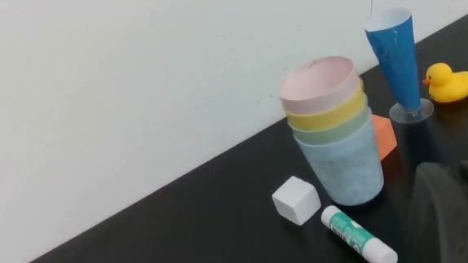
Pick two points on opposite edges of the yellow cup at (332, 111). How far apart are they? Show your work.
Real size ≈ 7.1 cm
Edges: (293, 125), (365, 101)
Size in pixels = √((365 − 293)² + (125 − 101)²) = 76 px
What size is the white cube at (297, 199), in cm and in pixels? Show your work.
Real size ≈ 4.7 cm
Edges: (281, 215), (312, 185)
Size in pixels = √((312 − 281)² + (215 − 185)²) = 43 px
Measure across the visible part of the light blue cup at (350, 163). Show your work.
Real size ≈ 6.5 cm
Edges: (315, 172), (378, 157)
Size in pixels = √((378 − 315)² + (172 − 157)²) = 65 px
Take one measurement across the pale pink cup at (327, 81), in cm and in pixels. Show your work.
Real size ≈ 7.3 cm
Edges: (280, 100), (355, 71)
Size in pixels = √((355 − 280)² + (100 − 71)²) = 80 px
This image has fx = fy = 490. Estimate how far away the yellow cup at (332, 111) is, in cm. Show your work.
Distance from the camera = focal length × real size / size in pixels = 490 × 7.1 / 76 = 45.8 cm
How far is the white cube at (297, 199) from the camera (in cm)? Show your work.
Distance from the camera = focal length × real size / size in pixels = 490 × 4.7 / 43 = 53.6 cm
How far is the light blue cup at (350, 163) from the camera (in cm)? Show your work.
Distance from the camera = focal length × real size / size in pixels = 490 × 6.5 / 65 = 49.0 cm
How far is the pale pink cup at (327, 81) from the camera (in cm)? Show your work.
Distance from the camera = focal length × real size / size in pixels = 490 × 7.3 / 80 = 44.7 cm
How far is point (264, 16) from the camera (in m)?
0.655
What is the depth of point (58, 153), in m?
0.585
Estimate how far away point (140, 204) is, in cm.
63.6
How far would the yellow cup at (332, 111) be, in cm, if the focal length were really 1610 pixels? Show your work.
Distance from the camera = focal length × real size / size in pixels = 1610 × 7.1 / 76 = 150.4 cm
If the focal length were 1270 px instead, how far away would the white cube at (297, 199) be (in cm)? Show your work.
Distance from the camera = focal length × real size / size in pixels = 1270 × 4.7 / 43 = 138.8 cm
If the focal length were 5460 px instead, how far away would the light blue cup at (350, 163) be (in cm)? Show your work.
Distance from the camera = focal length × real size / size in pixels = 5460 × 6.5 / 65 = 546.0 cm
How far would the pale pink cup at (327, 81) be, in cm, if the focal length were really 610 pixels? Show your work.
Distance from the camera = focal length × real size / size in pixels = 610 × 7.3 / 80 = 55.7 cm
